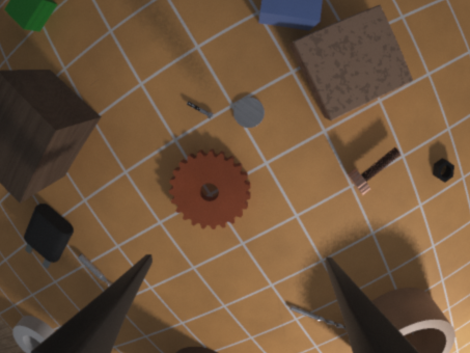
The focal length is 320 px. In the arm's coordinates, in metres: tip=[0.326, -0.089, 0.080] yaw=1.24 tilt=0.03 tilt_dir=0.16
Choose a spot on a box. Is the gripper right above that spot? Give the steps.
Box: at (352, 62)
Where the gripper would land: (240, 220)
Error right in the picture ≈ 0.071 m
Error up in the picture ≈ 0.115 m
Picture right, in the arm's axes = (cos(yaw), sin(yaw)) = (cos(1.24), sin(1.24)) = (0.325, 0.946)
Picture up, in the arm's axes = (-sin(yaw), cos(yaw)) = (-0.946, 0.325)
Move = error right · picture right + error up · picture up = 0.071 · (0.325, 0.946) + 0.115 · (-0.946, 0.325) = (-0.086, 0.105) m
New position = tip + move = (0.326, -0.089) + (-0.086, 0.105) = (0.240, 0.016) m
Length of the move = √((-0.086)² + 0.105²) = 0.136 m
Lined up (within 0.02 m)? 0.136 ≥ 0.02, so no
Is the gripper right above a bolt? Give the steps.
Bolt: at (200, 110)
Where the gripper would land: (240, 220)
Error right in the picture ≈ -0.026 m
Error up in the picture ≈ 0.082 m
Picture right, in the arm's axes = (cos(yaw), sin(yaw)) = (cos(1.24), sin(1.24)) = (0.325, 0.946)
Picture up, in the arm's axes = (-sin(yaw), cos(yaw)) = (-0.946, 0.325)
Move = error right · picture right + error up · picture up = -0.026 · (0.325, 0.946) + 0.082 · (-0.946, 0.325) = (-0.086, 0.002) m
New position = tip + move = (0.326, -0.089) + (-0.086, 0.002) = (0.240, -0.087) m
Length of the move = √((-0.086)² + 0.002²) = 0.086 m
Lined up (within 0.02 m)? 0.086 ≥ 0.02, so no
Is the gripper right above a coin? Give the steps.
Coin: at (248, 112)
Where the gripper would land: (240, 220)
Error right in the picture ≈ 0.006 m
Error up in the picture ≈ 0.080 m
Picture right, in the arm's axes = (cos(yaw), sin(yaw)) = (cos(1.24), sin(1.24)) = (0.325, 0.946)
Picture up, in the arm's axes = (-sin(yaw), cos(yaw)) = (-0.946, 0.325)
Move = error right · picture right + error up · picture up = 0.006 · (0.325, 0.946) + 0.080 · (-0.946, 0.325) = (-0.074, 0.032) m
New position = tip + move = (0.326, -0.089) + (-0.074, 0.032) = (0.252, -0.057) m
Length of the move = √((-0.074)² + 0.032²) = 0.081 m
Lined up (within 0.02 m)? 0.081 ≥ 0.02, so no
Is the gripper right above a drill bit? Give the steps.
Drill bit: at (314, 317)
Where the gripper would land: (240, 220)
Error right in the picture ≈ 0.066 m
Error up in the picture ≈ -0.096 m
Picture right, in the arm's axes = (cos(yaw), sin(yaw)) = (cos(1.24), sin(1.24)) = (0.325, 0.946)
Picture up, in the arm's axes = (-sin(yaw), cos(yaw)) = (-0.946, 0.325)
Move = error right · picture right + error up · picture up = 0.066 · (0.325, 0.946) + (-0.096) · (-0.946, 0.325) = (0.112, 0.031) m
New position = tip + move = (0.326, -0.089) + (0.112, 0.031) = (0.438, -0.058) m
Length of the move = √(0.112² + 0.031²) = 0.116 m
Lined up (within 0.02 m)? 0.116 ≥ 0.02, so no
